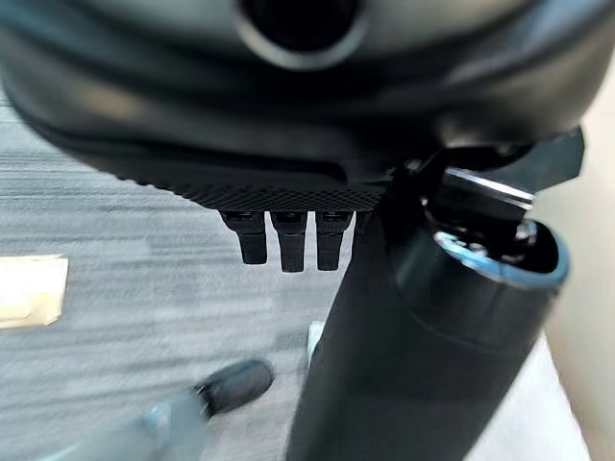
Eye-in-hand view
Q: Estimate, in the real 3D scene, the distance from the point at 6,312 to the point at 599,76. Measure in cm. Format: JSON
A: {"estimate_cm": 78.3}
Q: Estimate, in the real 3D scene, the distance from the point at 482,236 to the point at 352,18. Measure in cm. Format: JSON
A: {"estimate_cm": 4.9}
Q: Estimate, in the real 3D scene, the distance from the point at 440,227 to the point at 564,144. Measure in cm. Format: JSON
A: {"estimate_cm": 3.1}
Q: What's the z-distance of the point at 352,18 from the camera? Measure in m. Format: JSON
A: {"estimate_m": 0.040}
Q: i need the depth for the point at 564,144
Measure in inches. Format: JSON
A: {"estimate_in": 2.4}
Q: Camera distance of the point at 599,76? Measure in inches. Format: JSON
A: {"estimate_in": 2.0}
